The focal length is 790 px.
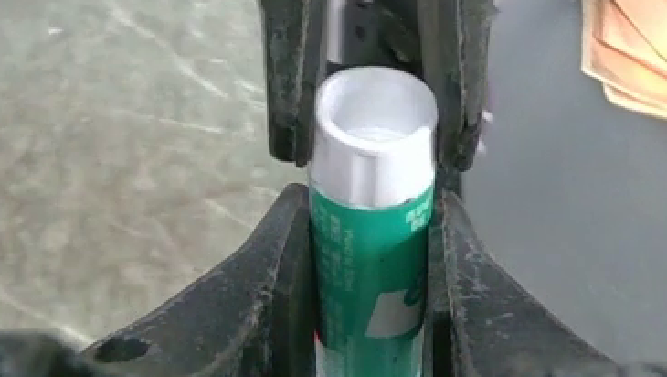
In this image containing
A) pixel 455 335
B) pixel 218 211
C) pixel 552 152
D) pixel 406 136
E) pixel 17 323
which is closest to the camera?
pixel 455 335

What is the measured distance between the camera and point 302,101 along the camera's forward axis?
0.359 feet

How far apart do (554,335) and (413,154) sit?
3.6 cm

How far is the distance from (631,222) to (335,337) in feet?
2.20

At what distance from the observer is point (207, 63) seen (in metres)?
0.63

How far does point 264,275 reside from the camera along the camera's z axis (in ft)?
0.33

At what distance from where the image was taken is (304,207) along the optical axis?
12.9 cm

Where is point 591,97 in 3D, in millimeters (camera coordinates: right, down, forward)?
(276, -96, 814)

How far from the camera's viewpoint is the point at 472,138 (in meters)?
0.11

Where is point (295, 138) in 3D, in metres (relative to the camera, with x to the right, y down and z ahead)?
(-0.005, -0.007, 0.112)

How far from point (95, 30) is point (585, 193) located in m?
0.45

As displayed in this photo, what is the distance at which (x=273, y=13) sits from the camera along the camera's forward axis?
0.11 metres

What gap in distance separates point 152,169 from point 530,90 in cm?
39.7

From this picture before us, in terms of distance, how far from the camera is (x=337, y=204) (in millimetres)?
113

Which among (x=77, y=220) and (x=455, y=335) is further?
(x=77, y=220)

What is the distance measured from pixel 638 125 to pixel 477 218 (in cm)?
27.8

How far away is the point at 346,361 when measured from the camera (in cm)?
13.4

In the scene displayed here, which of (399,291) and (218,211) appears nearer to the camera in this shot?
(399,291)

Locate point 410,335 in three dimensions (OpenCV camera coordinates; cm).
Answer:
(1.3, 2.4, 13.2)

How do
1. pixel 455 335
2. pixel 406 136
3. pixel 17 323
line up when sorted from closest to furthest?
pixel 455 335
pixel 406 136
pixel 17 323

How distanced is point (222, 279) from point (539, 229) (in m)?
0.62

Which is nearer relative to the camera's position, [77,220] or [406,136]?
[406,136]

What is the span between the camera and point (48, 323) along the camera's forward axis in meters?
0.49
